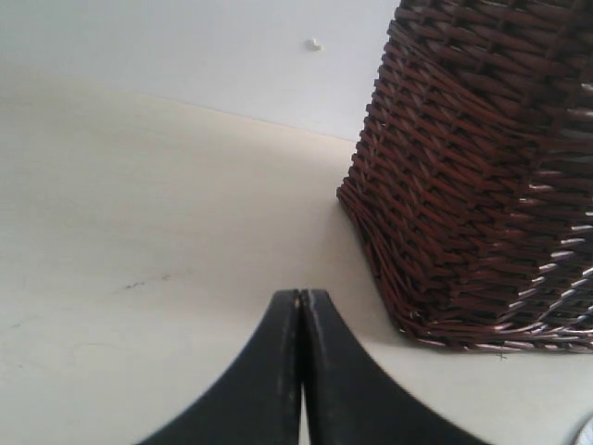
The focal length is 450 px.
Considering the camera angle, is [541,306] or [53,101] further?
[53,101]

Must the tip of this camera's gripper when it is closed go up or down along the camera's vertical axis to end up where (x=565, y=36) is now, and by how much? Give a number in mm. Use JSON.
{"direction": "up", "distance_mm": 123}

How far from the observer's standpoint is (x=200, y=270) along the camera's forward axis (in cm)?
38.5

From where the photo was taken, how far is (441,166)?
34.0 cm

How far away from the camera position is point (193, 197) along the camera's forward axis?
46.8cm

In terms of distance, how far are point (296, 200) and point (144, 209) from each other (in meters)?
0.168

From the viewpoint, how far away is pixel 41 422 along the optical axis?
0.254 meters

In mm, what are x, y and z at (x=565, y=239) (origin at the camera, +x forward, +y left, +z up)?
(318, -187, -26)

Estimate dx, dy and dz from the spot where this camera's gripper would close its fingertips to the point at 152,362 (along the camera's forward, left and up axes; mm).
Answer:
(184, 96, -74)

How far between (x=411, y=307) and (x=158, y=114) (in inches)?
16.08

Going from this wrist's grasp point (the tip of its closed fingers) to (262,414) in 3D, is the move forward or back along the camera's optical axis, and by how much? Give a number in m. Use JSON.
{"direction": "back", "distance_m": 0.054}

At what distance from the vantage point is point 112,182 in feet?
1.483

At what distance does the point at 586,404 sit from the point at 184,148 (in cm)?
46.8

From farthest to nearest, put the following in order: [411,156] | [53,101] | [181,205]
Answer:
[53,101], [181,205], [411,156]

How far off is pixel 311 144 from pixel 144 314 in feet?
1.275

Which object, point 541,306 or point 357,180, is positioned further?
point 357,180

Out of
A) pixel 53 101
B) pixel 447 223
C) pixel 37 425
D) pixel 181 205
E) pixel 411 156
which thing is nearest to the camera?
pixel 37 425

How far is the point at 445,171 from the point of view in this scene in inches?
13.27

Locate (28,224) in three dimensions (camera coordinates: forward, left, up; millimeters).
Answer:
(375, 217, -19)

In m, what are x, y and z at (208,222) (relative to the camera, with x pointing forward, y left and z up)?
(0.441, 0.084, -0.019)

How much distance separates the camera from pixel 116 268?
1.187 feet

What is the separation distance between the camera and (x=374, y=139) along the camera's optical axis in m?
0.443

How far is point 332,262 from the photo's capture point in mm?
442

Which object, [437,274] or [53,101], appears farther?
[53,101]

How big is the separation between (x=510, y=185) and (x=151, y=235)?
28.9 cm

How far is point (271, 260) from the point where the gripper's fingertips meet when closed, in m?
0.301

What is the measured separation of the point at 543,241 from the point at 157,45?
20.11 inches
